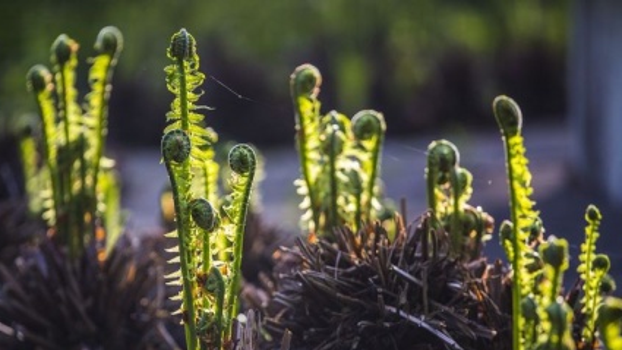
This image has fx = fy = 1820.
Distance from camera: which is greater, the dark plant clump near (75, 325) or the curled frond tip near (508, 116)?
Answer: the dark plant clump
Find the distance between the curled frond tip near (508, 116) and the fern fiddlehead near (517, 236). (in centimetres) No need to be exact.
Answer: around 8 cm
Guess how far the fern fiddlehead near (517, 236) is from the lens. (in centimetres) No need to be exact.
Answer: around 123 cm
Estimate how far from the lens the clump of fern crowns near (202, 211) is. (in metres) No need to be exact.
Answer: around 1.23 m
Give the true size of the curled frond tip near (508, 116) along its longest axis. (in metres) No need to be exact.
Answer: around 0.03 m
